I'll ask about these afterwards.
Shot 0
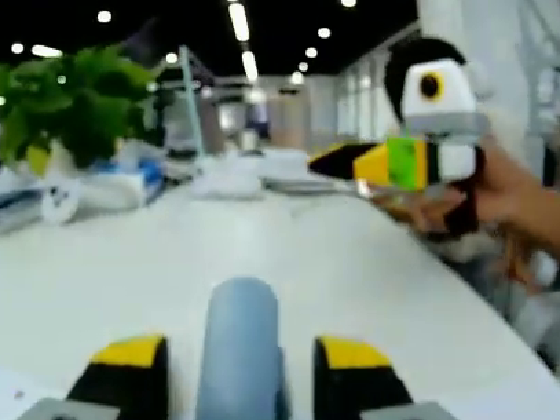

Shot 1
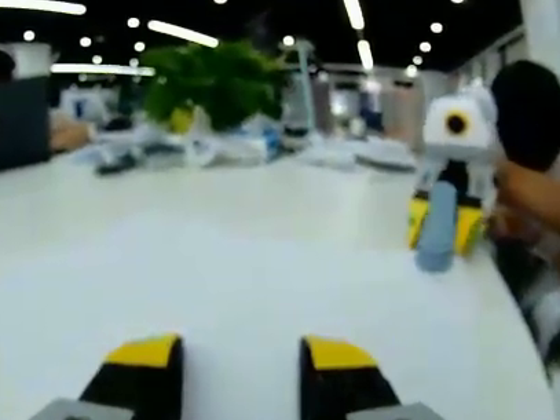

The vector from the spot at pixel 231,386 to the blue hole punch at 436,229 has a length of 16.1 cm.
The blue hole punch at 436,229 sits 18.3 cm from the camera.
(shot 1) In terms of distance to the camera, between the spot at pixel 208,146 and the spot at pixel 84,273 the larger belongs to the spot at pixel 208,146.
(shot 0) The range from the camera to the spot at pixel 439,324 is 14.9 cm.
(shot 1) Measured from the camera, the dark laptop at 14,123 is 46.6 cm away.
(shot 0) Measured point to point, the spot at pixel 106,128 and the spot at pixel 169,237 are 20.4 cm apart.
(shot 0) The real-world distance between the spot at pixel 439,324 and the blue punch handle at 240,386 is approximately 13.9 cm.
